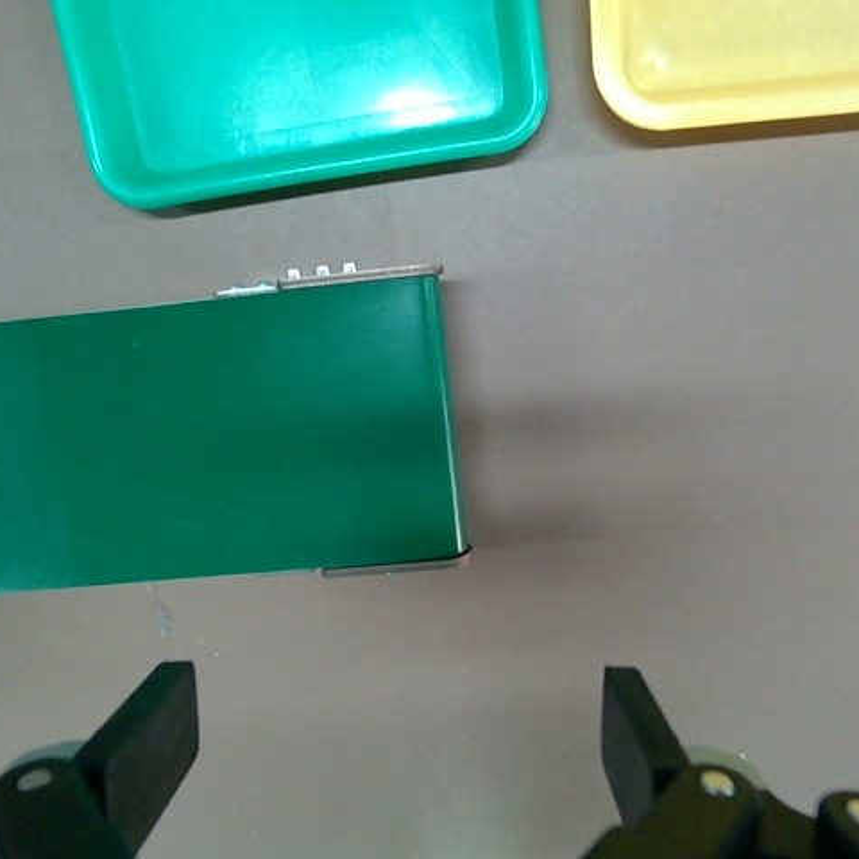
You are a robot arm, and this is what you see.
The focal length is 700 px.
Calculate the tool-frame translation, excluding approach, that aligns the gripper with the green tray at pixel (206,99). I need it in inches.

Aligning the claw with the green tray at pixel (206,99) in gripper coordinates takes 5.0 in to the left and 8.7 in up.

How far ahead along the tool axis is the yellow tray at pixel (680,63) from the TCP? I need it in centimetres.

Something like 24.0 cm.

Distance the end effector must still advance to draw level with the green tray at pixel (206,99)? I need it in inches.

10.1 in more.

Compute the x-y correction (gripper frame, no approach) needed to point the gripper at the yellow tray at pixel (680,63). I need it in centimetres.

Go 13.9 cm to the right and 23.6 cm up.

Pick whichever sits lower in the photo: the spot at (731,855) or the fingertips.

In the photo, the spot at (731,855) appears lower than the fingertips.

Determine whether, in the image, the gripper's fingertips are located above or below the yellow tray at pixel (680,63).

The gripper's fingertips appear below the yellow tray at pixel (680,63) in the image.

